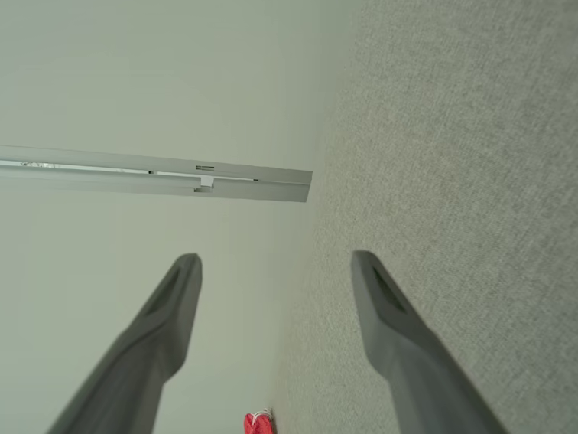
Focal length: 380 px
| the spot at 24,284 depth (from camera) | 31.1in |
| the spot at 494,99 distance from lens | 6.6in |
| dist the spot at 225,197 to the spot at 563,403 | 27.5in |
| farther object (the spot at 225,197 | the spot at 554,230) | The spot at 225,197 |
| distance from the spot at 494,99 to the spot at 554,230 | 2.5in |
| the spot at 481,69 camera distance | 6.9in |
